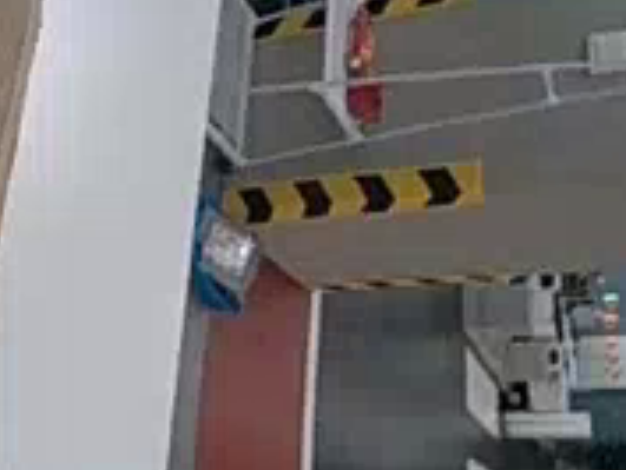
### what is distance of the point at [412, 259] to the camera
2.664 m.

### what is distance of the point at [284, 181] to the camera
2.329 m.

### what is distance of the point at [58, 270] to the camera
0.421 m.

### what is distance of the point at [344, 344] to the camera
3.507 m.

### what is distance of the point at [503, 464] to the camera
8.518 m.

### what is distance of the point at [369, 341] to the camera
3.900 m.

